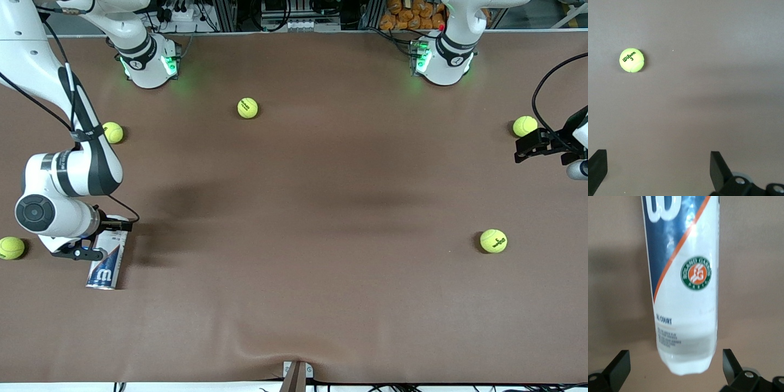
To be level with the ball near (631, 60), the gripper must still advance 32.1 cm.
The vertical component of the ball near (631, 60)'s offset from the gripper axis, in the wrist image, is 12.7 cm up.
To center on the ball near (631, 60), the arm must translate left.
